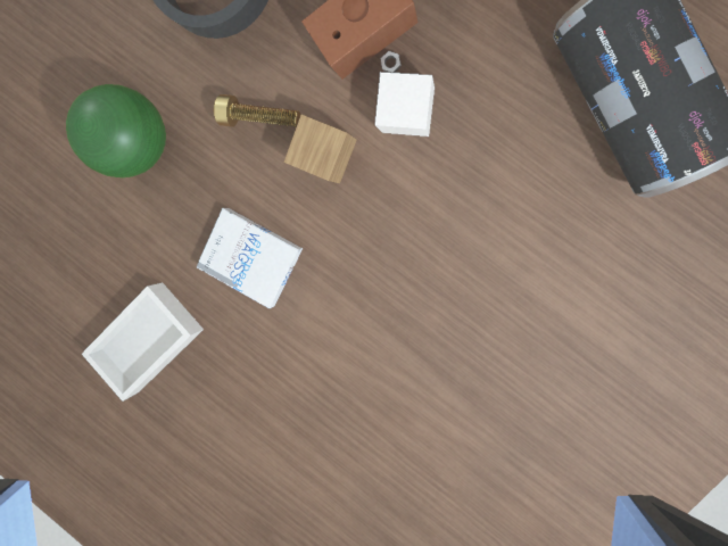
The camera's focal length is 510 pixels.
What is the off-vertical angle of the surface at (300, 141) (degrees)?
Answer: 90°.
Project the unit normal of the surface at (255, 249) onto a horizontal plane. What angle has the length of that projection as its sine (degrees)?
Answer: 0°.
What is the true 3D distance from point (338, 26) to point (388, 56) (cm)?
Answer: 4.4 cm.
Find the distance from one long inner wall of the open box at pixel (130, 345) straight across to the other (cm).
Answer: 4.3 cm.
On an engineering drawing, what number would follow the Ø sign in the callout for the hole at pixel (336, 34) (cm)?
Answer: 0.6 cm.
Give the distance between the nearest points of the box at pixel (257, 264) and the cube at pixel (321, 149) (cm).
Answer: 5.5 cm.
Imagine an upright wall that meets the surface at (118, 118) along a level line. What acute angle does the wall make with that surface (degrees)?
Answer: 52°.
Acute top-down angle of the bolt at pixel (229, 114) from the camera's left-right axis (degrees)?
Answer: 8°.
